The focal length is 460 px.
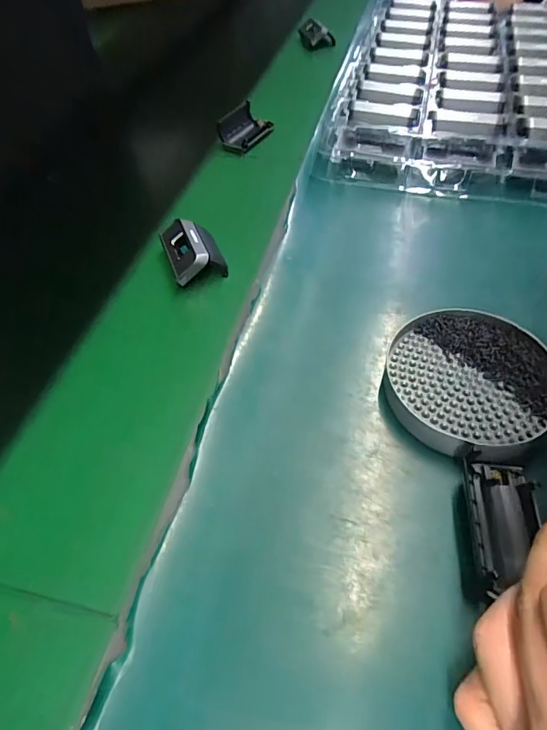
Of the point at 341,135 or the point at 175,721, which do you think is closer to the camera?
the point at 175,721

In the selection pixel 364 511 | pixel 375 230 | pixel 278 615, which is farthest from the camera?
pixel 375 230

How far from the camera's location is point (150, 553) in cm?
25.9

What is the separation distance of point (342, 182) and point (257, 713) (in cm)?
46.2

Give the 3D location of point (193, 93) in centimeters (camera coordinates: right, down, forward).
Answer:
(-19.5, -67.4, 113.4)

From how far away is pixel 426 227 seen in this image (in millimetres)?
442

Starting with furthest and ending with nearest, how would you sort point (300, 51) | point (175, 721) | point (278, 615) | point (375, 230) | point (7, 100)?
point (7, 100), point (300, 51), point (375, 230), point (278, 615), point (175, 721)

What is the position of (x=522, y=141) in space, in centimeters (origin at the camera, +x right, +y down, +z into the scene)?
(24.9, -22.3, 44.6)

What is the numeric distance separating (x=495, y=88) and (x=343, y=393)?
442 mm

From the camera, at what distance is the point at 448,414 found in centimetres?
29.5

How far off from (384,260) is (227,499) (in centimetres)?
26.4

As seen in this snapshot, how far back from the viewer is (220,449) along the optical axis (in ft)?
0.96

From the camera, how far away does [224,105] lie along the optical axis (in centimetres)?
117.1

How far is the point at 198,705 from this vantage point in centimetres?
21.6

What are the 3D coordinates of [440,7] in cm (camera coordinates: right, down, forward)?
(26.4, -56.3, 70.7)

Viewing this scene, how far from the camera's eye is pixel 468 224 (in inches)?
17.41

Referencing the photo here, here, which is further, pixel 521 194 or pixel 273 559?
pixel 521 194

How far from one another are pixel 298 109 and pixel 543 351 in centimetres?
76.2

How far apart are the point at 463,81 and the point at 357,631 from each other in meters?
0.58

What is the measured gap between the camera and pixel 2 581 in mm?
267

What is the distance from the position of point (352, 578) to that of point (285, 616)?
4.1cm

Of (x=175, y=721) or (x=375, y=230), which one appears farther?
(x=375, y=230)

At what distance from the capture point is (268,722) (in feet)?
0.69
